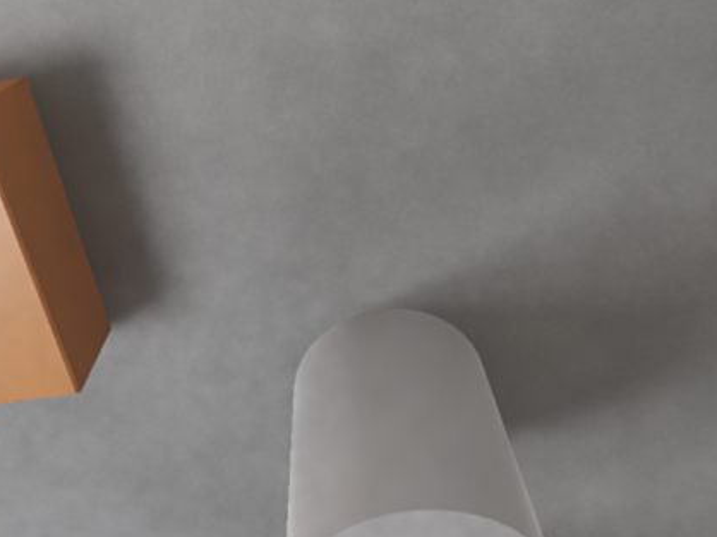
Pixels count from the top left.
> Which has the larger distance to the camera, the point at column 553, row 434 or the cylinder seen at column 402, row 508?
the point at column 553, row 434
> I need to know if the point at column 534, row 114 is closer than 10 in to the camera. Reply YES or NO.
YES
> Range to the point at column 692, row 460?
around 9.4 in
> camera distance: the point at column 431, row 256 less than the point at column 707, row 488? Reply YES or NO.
YES
